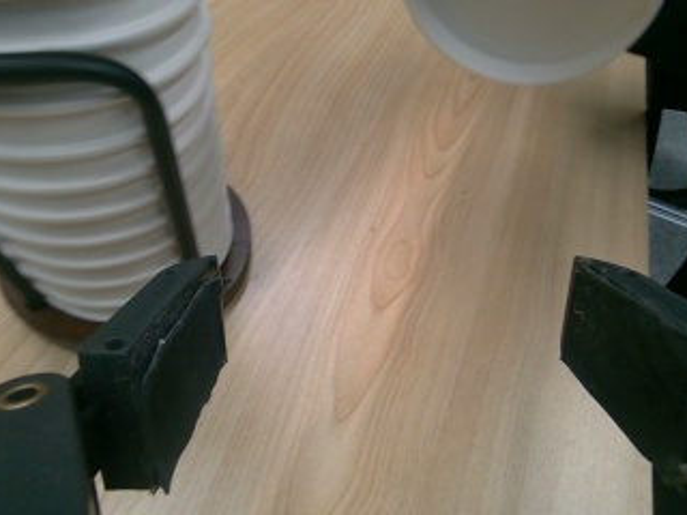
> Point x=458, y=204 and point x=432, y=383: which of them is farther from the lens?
point x=458, y=204
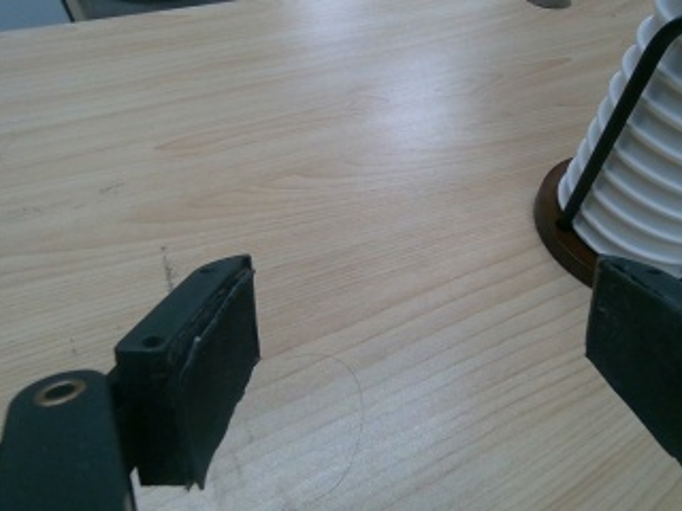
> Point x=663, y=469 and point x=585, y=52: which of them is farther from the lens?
point x=585, y=52
